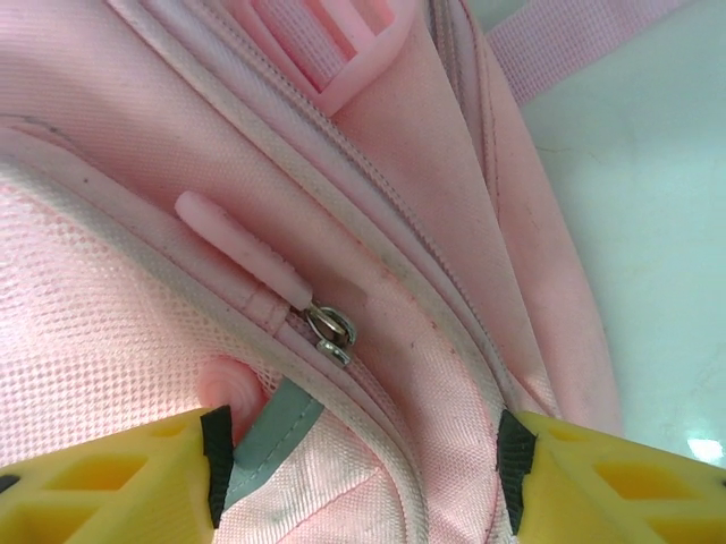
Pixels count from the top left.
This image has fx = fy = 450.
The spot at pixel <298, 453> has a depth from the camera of 10 centimeters.
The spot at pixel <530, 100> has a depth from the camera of 15 centimeters.
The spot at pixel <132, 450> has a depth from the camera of 7 centimeters.
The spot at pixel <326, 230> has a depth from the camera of 9 centimeters.
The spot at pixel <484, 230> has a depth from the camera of 12 centimeters.
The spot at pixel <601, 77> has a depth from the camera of 14 centimeters.
